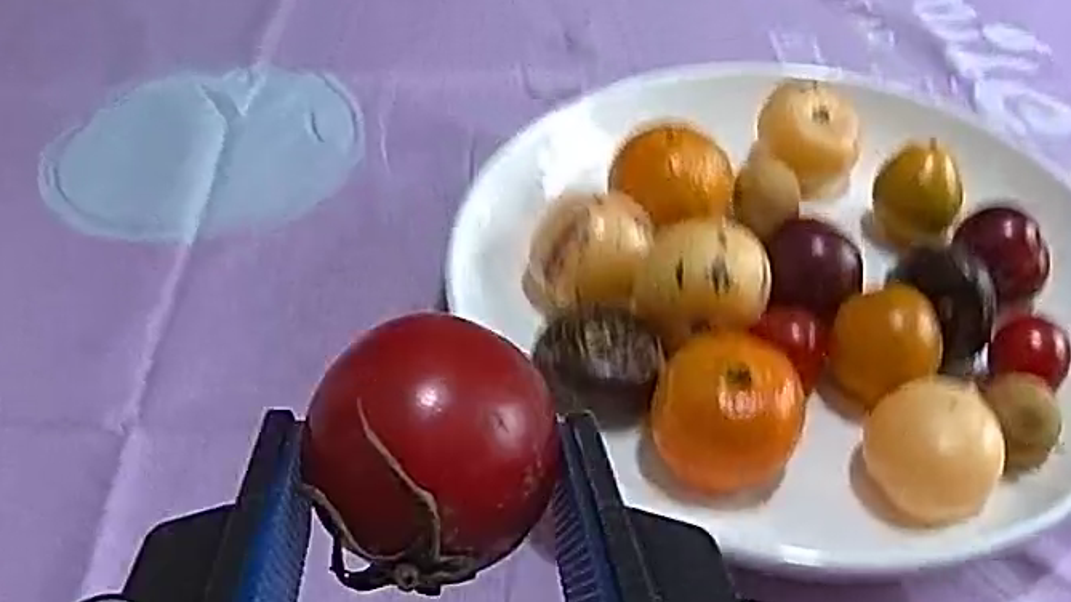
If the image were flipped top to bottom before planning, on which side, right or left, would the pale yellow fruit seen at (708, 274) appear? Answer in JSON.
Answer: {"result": "right"}
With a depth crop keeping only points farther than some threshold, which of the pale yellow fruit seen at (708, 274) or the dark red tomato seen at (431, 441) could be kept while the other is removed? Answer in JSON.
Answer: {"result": "the pale yellow fruit"}
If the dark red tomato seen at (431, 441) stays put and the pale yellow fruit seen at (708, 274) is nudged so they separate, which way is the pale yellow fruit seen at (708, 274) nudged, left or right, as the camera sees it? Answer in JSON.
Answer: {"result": "right"}
